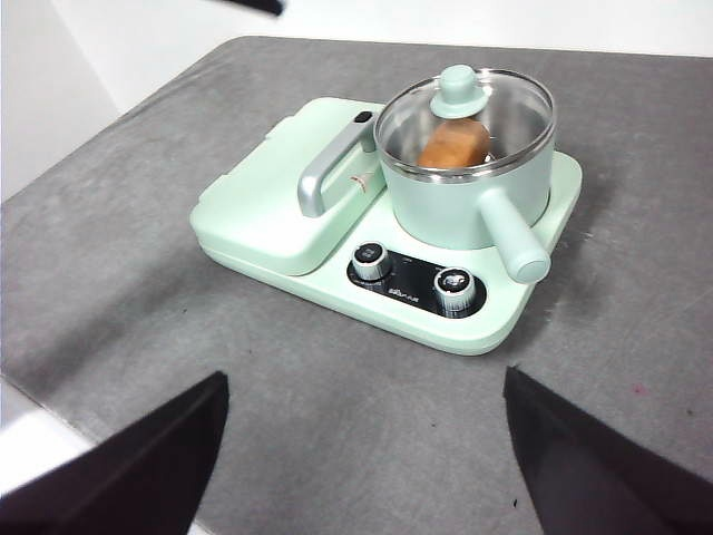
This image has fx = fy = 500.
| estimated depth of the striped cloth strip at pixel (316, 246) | Not found. |
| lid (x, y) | (467, 112) |
